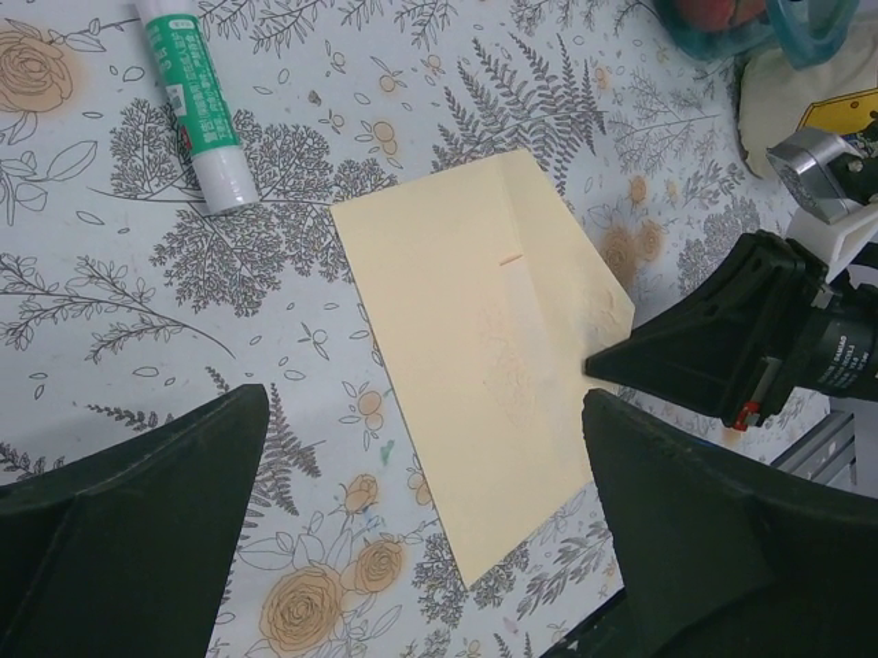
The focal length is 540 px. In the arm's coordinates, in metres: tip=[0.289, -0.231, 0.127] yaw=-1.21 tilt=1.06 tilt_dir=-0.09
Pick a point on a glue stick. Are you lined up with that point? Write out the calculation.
Glue stick: pixel (179, 47)
Spot straight below the gripper: (275, 378)
Gap right in the image: about -0.047 m
Gap up in the image: about 0.120 m
Image right, in the arm's axes = (cos(yaw), sin(yaw)) = (cos(-1.21), sin(-1.21)) = (0.353, -0.936)
Image up, in the arm's axes = (-sin(yaw), cos(yaw)) = (0.936, 0.353)
Move = gap right * image right + gap up * image up = -0.047 * (0.353, -0.936) + 0.120 * (0.936, 0.353) = (0.096, 0.086) m
New position = tip + move = (0.289, -0.231) + (0.096, 0.086) = (0.385, -0.145) m
Length of the move = sqrt(0.096^2 + 0.086^2) = 0.129 m
Lined up (within 0.02 m)? 0.129 >= 0.02, so no
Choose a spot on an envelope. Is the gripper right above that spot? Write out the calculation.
Envelope: pixel (489, 294)
Spot straight below the gripper: (275, 378)
Gap right in the image: about 0.122 m
Gap up in the image: about 0.044 m
Image right, in the arm's axes = (cos(yaw), sin(yaw)) = (cos(-1.21), sin(-1.21)) = (0.353, -0.936)
Image up, in the arm's axes = (-sin(yaw), cos(yaw)) = (0.936, 0.353)
Move = gap right * image right + gap up * image up = 0.122 * (0.353, -0.936) + 0.044 * (0.936, 0.353) = (0.084, -0.099) m
New position = tip + move = (0.289, -0.231) + (0.084, -0.099) = (0.373, -0.330) m
Length of the move = sqrt(0.084^2 + (-0.099)^2) = 0.130 m
Lined up (within 0.02 m)? 0.130 >= 0.02, so no
